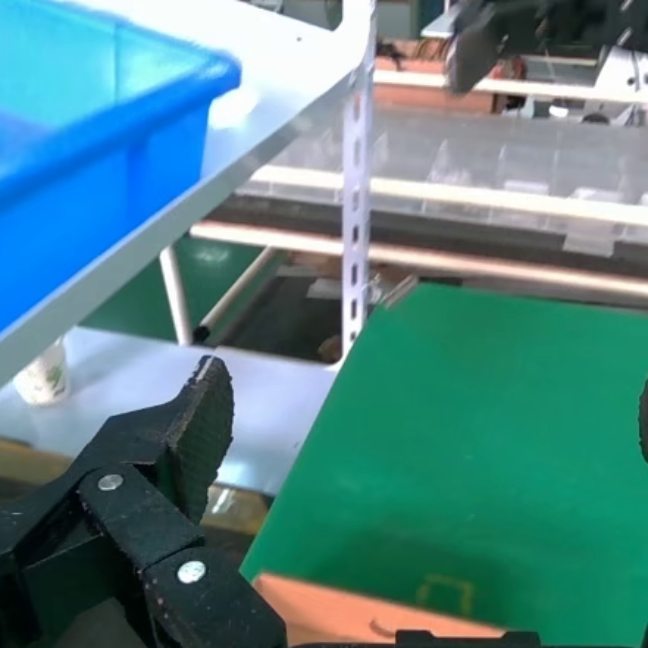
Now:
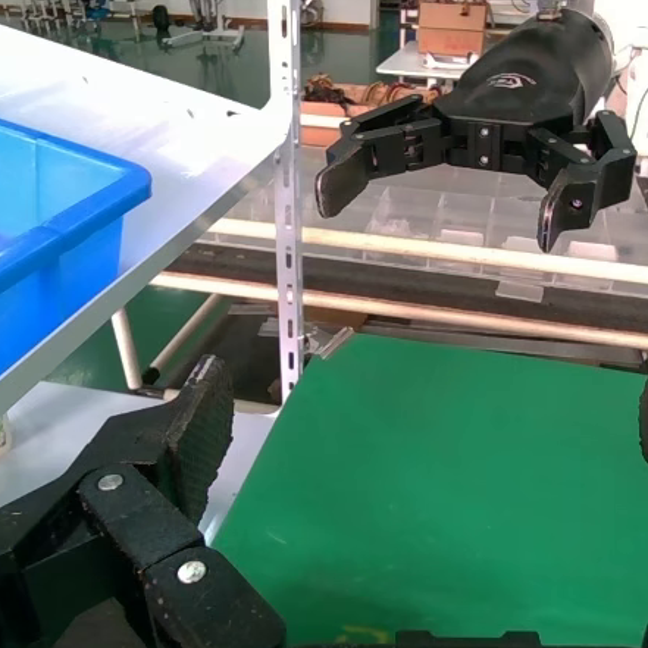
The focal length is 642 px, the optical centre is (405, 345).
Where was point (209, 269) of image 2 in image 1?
[264, 220]
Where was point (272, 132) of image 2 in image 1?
[347, 54]
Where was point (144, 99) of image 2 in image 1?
[210, 22]
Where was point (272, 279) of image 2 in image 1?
[333, 226]
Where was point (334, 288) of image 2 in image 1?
[392, 240]
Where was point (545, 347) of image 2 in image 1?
[614, 304]
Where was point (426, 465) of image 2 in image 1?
[499, 416]
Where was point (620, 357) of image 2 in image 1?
out of view
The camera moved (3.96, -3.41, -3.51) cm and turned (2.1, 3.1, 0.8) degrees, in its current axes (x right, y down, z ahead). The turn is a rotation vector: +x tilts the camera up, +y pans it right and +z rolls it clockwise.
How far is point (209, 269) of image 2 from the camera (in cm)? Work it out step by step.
Match in image 1: (264, 220)
Lens distortion: small
With the camera's turn undone = (264, 220) rotated by (-2.1, -3.1, -0.8) degrees = (227, 245)
Parallax in y = 245 − 269 = -24 px
Pixels from centre = 245 − 345 = -100 px
Depth = (focal length × move down − pixels from centre × move ahead) / parallax = (642 × (-3.41) − (-100) × (-3.51)) / (-24) = (-2189.22 − 351) / (-24) = -2540.22 / (-24) = 105.8 cm
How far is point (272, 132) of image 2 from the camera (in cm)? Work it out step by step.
Match in image 1: (347, 54)
Lens distortion: small
With the camera's turn undone = (347, 54) rotated by (-2.1, -3.1, -0.8) degrees = (309, 81)
Parallax in y = 81 − 132 = -51 px
Pixels from centre = 81 − 345 = -264 px
Depth = (focal length × move down − pixels from centre × move ahead) / parallax = (642 × (-3.41) − (-264) × (-3.51)) / (-51) = (-2189.22 − 926.64) / (-51) = -3115.86 / (-51) = 61.1 cm
